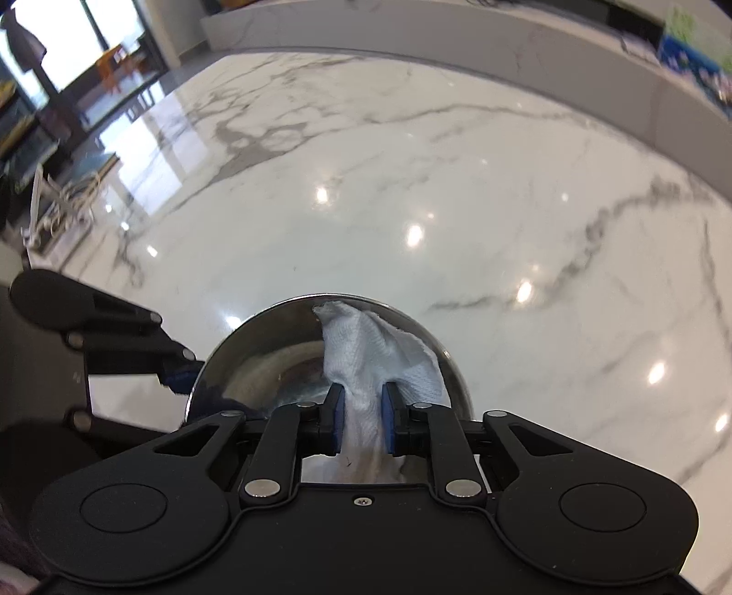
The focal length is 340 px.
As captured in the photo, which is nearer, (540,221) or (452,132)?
(540,221)

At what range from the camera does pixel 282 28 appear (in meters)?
1.37

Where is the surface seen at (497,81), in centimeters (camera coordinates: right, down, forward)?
(53.5, -90.8, 107.3)

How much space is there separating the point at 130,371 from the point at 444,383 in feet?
0.47

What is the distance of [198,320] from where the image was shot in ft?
0.82

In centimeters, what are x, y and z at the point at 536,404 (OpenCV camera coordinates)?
(10.8, 6.0, 19.0)

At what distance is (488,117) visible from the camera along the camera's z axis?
0.32 meters

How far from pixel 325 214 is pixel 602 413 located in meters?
0.26

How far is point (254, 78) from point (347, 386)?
0.56m

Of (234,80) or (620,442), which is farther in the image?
(234,80)

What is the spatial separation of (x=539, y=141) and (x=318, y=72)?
341 mm

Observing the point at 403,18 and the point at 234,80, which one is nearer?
the point at 234,80

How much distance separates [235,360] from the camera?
146 mm

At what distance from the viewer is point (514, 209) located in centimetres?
26.0

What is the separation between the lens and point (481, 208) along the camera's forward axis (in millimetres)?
264

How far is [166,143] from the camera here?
0.40m

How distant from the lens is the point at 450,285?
0.773 feet

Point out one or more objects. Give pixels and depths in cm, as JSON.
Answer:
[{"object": "marble table", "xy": [411, 182], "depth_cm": 28.6}, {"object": "white cloth", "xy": [366, 361], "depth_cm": 13.9}]
